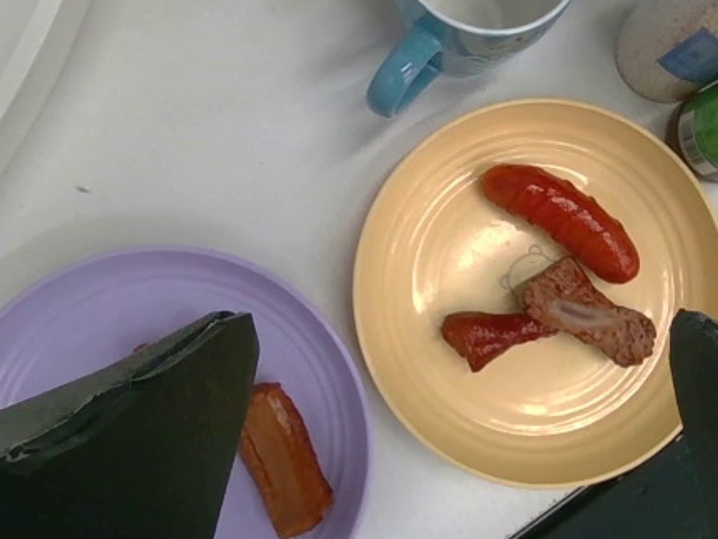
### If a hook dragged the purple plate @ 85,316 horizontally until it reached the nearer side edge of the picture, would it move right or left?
Left.

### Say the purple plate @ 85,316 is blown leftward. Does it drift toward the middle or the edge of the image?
The edge.

